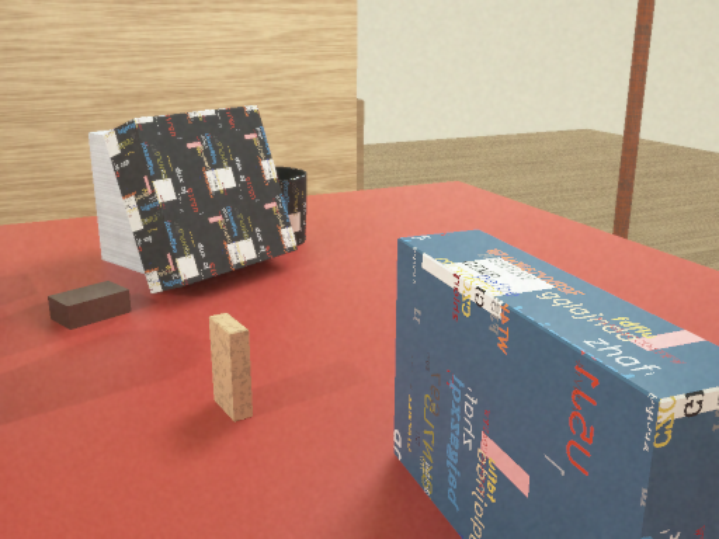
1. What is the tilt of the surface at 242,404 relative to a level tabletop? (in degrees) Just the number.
90
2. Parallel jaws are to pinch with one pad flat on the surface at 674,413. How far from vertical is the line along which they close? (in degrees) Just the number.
90
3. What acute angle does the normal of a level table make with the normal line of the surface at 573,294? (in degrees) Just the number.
0
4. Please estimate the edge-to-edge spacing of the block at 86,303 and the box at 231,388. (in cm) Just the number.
16.6
